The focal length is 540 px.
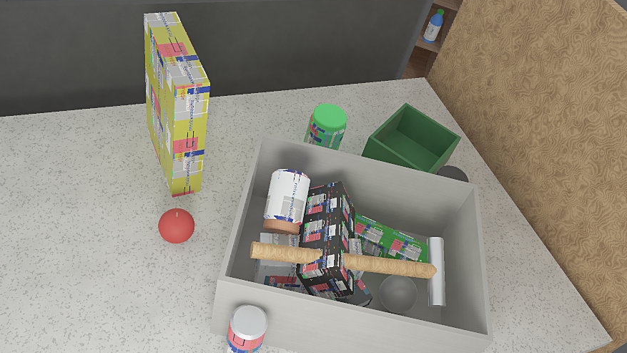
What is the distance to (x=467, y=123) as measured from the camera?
4.427 ft

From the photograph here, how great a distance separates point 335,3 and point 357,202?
20.16 inches

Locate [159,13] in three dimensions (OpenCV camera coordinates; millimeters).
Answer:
(-263, -278, 931)

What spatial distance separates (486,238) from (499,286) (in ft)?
0.37

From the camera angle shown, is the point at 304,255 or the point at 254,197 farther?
the point at 254,197

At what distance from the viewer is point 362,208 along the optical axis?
1.05 metres

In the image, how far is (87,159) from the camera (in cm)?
104.1

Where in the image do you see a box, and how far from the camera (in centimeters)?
[329, 238], 84.4 centimeters

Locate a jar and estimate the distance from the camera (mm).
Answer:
(286, 202), 860 mm

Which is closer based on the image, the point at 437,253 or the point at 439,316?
the point at 437,253

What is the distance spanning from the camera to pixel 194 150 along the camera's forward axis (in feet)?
3.12

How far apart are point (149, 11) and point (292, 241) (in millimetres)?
589

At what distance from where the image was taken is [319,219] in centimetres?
88.4

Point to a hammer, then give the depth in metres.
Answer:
(371, 263), 0.844 metres

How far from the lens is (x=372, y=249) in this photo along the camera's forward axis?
97.4 centimetres

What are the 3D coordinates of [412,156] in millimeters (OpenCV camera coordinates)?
(226, -45, 1233)

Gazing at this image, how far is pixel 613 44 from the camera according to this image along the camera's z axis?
0.96 m

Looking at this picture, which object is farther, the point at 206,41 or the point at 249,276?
the point at 206,41

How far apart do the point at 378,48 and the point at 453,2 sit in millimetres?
1232

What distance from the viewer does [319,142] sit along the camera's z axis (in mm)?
1086
